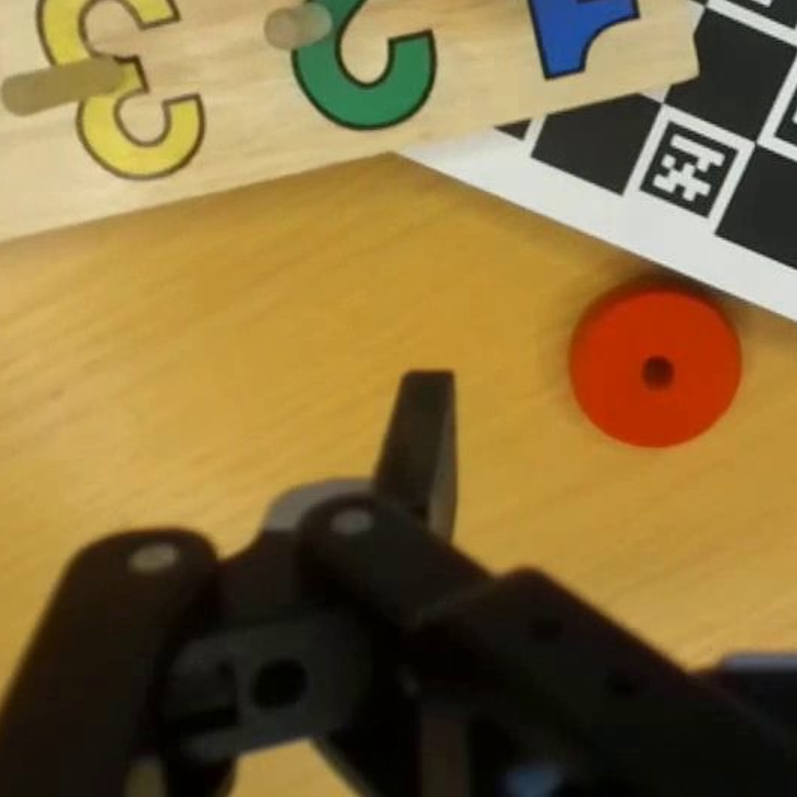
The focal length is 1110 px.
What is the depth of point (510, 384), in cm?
24.7
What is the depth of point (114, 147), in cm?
21.1
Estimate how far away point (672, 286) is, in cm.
23.7
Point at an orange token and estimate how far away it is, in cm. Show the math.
Pixel: (654, 348)
Edge pixels: (570, 365), (741, 365)
Size in the image = 741 - 570 = 171 px
True size ~ 3.7 cm
Distance from the camera = focal length * true size / size in the image = 1110 * 3.7 / 171 = 24.0 cm
